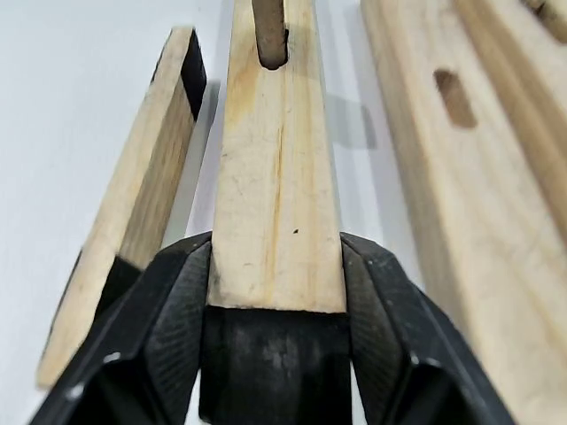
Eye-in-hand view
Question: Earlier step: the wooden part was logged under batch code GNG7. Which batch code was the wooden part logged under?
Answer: The wooden part was logged under batch code GNG7.

Question: Estimate the camera's range to the leg near 275,177.
Answer: approx. 10.0 centimetres

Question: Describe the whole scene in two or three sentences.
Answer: Several pale wooden pieces lie on a white surface, and some of them have black ends. A black gripper reaches in from the bottom of the view, with its fingers on either side of the black end of the central wooden bar. A wooden peg sticks out of a hole in that bar, and another bar on the right has a slot in it.

Question: In this image, which is closer: the spot at pixel 259,101 or the spot at pixel 318,293?
Answer: the spot at pixel 318,293

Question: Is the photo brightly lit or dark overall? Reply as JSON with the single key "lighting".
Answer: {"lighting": "bright"}

